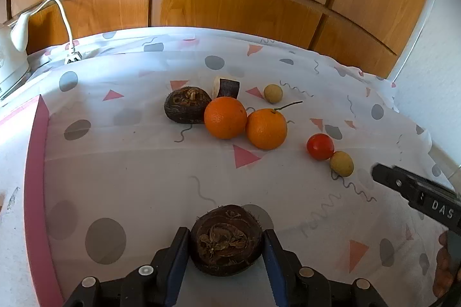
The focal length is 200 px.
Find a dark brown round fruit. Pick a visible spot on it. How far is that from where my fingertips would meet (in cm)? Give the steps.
Where the fingertips would meet: at (224, 232), depth ≈ 13.1 cm
Dark brown round fruit: at (225, 241), depth ≈ 10.1 cm
Ahead = object depth - fingertip depth = 10.1 - 13.1 = -3.0 cm
Right of the fingertips ≈ 0.1 cm
Down from the fingertips ≈ -0.3 cm
Total distance = sqrt(ahead^2 + right^2 + down^2) = sqrt((-3.0)^2 + 0.1^2 + (-0.3)^2) = 3.0 cm
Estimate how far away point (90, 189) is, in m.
0.121
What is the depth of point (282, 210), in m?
0.146
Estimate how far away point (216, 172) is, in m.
0.154
